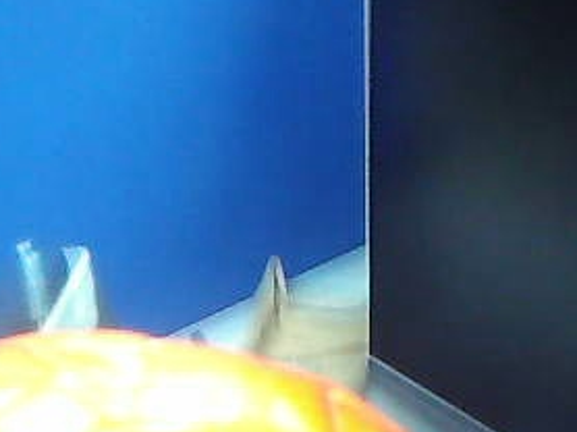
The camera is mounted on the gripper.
**Question:** In terms of distance from the camera, by what margin does point [272, 55] exceed point [571, 179]?
**Answer:** About 33.7 centimeters further away.

**Question:** distance from camera to point [202, 233]?
**Answer:** Maybe 71.3 centimeters.

**Question:** Find the real distance, not the image one, between point [567, 258] and point [571, 179].
**Answer:** roughly 3.3 centimeters

**Question:** Along the viewing direction, how far away is point [173, 136]?
**Answer:** 65.8 centimeters, roughly.

**Question:** Tell me how far it is between point [206, 100] and point [42, 82].
**Answer:** About 12.5 centimeters.

